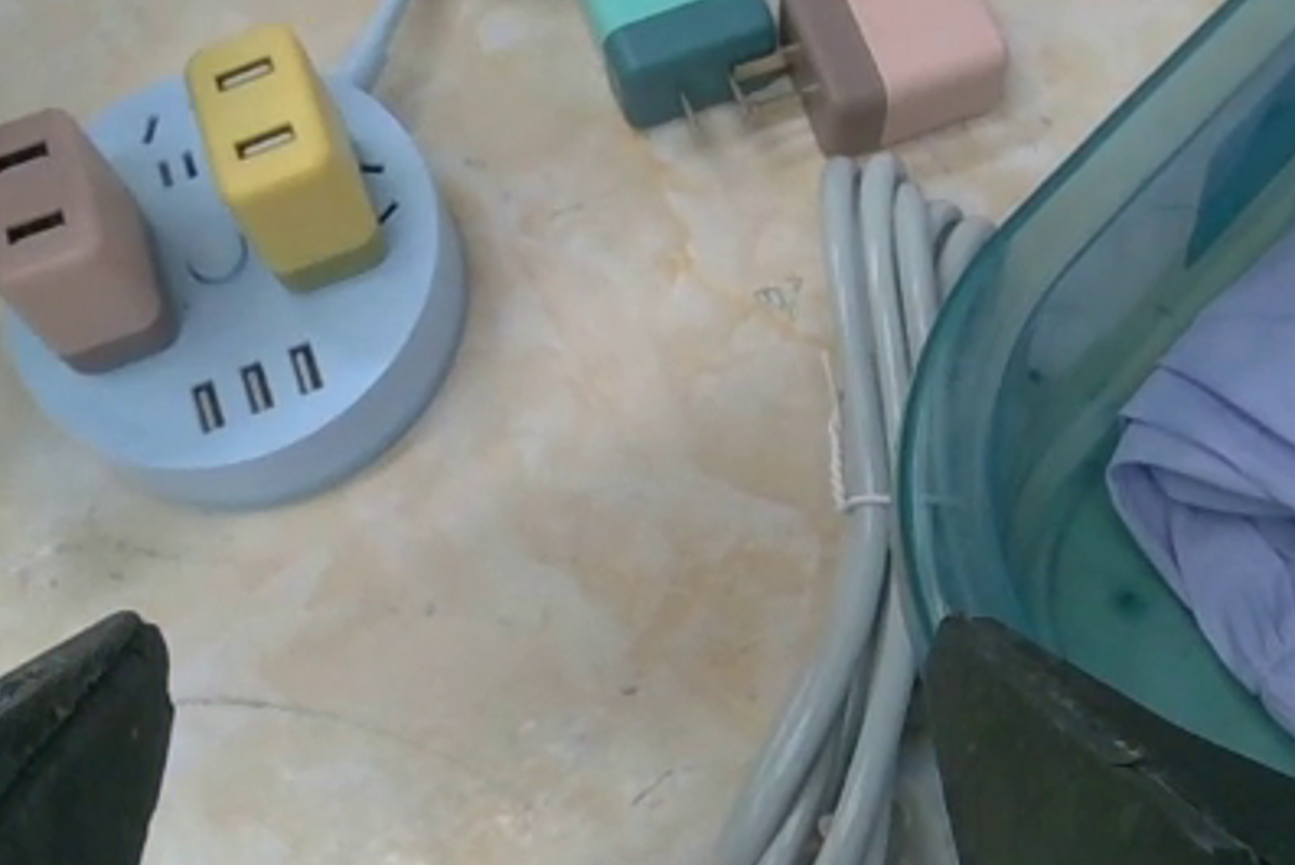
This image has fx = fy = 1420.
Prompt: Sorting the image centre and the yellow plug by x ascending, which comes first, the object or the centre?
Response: the object

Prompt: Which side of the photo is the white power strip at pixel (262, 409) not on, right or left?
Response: right

